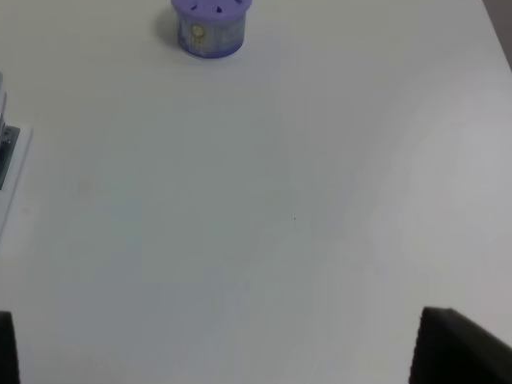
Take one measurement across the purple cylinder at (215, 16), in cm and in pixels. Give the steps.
Real span ≈ 6.0 cm
Edge pixels: (177, 16), (245, 16)
Span in pixels = 245 - 177 = 68 px
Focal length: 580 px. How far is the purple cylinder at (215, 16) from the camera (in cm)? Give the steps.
Distance = focal length * real span / span in pixels = 580 * 6.0 / 68 = 51.2 cm
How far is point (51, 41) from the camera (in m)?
0.587
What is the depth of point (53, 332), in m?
0.400
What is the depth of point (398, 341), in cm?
39.5
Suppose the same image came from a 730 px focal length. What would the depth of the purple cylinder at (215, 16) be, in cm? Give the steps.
Distance = focal length * real span / span in pixels = 730 * 6.0 / 68 = 64.4 cm
